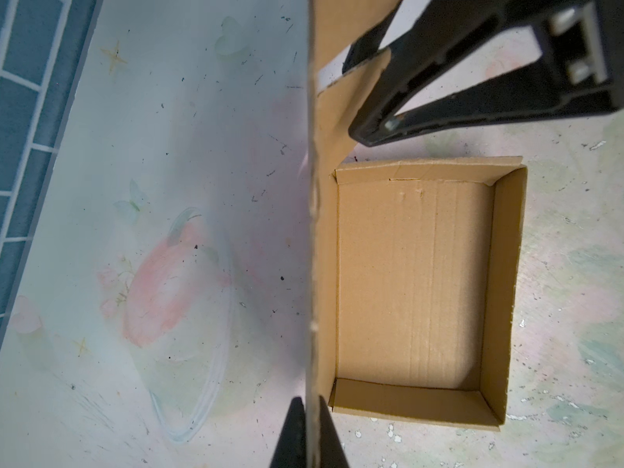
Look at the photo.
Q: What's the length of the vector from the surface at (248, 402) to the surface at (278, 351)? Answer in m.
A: Between the surface at (248, 402) and the surface at (278, 351), the distance is 0.072m.
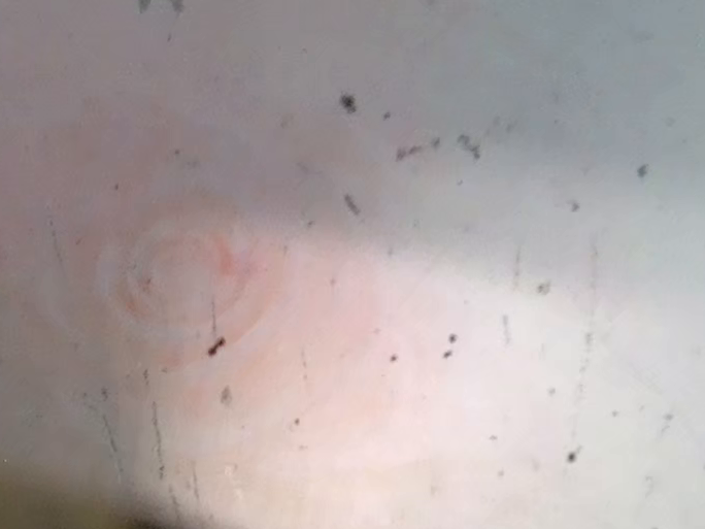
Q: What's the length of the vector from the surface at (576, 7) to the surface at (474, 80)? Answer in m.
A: Between the surface at (576, 7) and the surface at (474, 80), the distance is 0.023m.
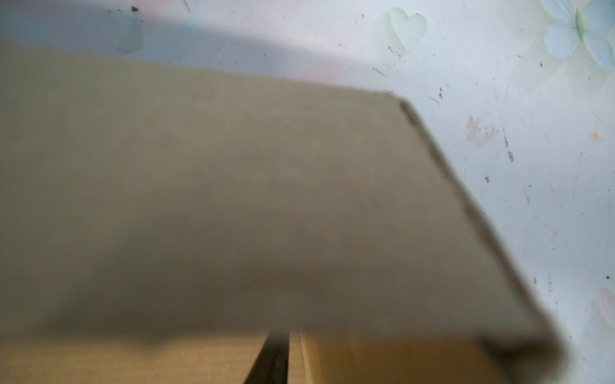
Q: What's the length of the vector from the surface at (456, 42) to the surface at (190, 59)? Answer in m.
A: Between the surface at (456, 42) and the surface at (190, 59), the distance is 0.216m.
